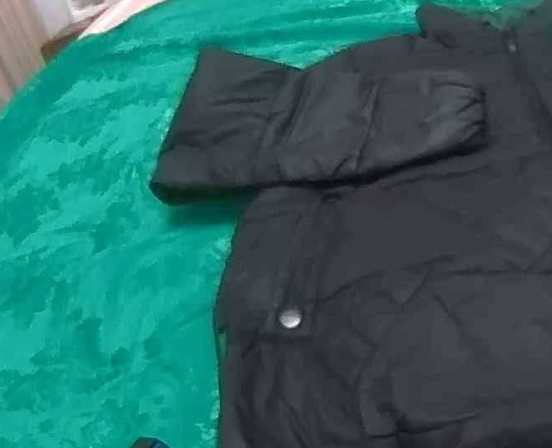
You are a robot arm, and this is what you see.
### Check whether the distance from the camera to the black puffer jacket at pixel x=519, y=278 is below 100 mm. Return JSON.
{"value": false}

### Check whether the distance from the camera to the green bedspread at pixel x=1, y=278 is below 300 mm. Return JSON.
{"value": false}

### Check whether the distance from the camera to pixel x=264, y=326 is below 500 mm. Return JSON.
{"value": true}

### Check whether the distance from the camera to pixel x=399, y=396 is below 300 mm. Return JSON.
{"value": true}

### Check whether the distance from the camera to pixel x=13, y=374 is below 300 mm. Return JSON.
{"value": false}

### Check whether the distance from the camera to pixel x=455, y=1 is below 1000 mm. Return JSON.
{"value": true}

